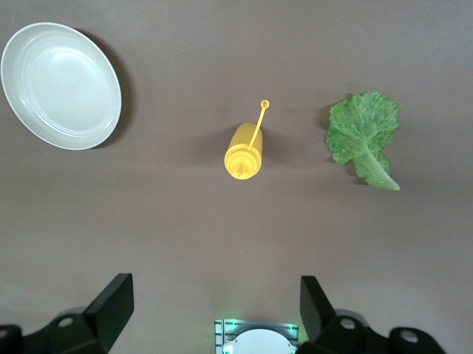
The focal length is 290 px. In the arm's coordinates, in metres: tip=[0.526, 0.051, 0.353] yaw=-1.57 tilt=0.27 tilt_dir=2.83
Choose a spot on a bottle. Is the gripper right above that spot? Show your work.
Bottle: at (244, 151)
Going straight down, the gripper lands at: (241, 168)
Error right in the picture ≈ 0.004 m
Error up in the picture ≈ 0.020 m
Picture right, in the arm's axes = (cos(yaw), sin(yaw)) = (cos(-1.57), sin(-1.57)) = (0.001, -1.000)
Picture up, in the arm's axes = (-sin(yaw), cos(yaw)) = (1.000, 0.001)
Move = error right × picture right + error up × picture up = 0.004 × (0.001, -1.000) + 0.020 × (1.000, 0.001) = (0.020, -0.004) m
Target = tip + move = (0.526, 0.051) + (0.020, -0.004) = (0.546, 0.047) m
Distance to move = √(0.020² + (-0.004)²) = 0.02040 m
Lined up (within 0.02 m)? 0.02040 ≥ 0.02, so no
